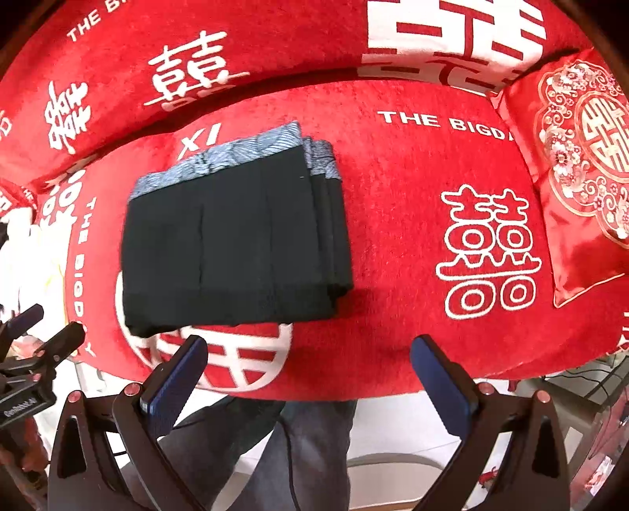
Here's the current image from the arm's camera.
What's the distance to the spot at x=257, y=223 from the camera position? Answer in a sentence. The spot at x=257, y=223 appears at a camera distance of 21.5 cm.
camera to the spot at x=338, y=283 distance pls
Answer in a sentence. Seen from the camera, the spot at x=338, y=283 lies at a depth of 21.1 cm.
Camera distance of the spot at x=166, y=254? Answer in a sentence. From the lens, the spot at x=166, y=254 is about 23.6 cm away.
